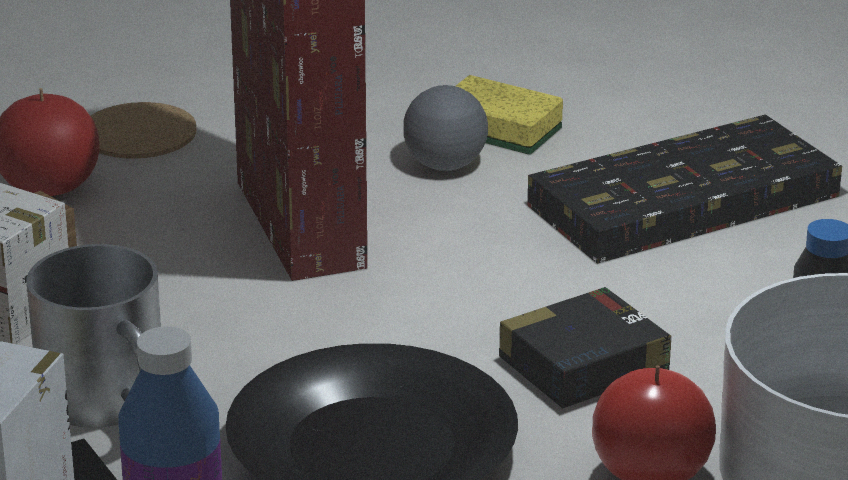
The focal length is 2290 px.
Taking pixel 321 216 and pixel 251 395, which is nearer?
pixel 251 395

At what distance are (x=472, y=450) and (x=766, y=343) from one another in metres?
0.204

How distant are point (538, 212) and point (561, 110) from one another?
14.8cm

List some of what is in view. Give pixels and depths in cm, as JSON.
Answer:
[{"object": "ball", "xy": [445, 127], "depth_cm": 176.2}, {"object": "box", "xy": [682, 187], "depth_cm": 172.2}]

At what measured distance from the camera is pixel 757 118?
182.3 centimetres

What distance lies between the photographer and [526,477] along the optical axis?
4.739 ft

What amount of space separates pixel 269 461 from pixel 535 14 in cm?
74.3

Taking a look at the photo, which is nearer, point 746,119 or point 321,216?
point 321,216

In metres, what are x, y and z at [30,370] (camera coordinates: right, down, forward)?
(-0.202, 0.067, 1.179)

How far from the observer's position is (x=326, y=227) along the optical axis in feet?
5.386

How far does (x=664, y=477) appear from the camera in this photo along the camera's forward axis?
140.4cm

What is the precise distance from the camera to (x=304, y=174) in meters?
1.615

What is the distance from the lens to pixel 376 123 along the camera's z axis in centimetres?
187.6

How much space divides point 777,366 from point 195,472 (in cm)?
41.7

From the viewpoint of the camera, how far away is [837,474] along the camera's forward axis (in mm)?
1357

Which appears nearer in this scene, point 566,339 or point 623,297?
point 566,339

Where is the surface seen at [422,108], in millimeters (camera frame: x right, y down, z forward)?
(-1, -101, 1770)

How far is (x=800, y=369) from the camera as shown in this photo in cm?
150.6
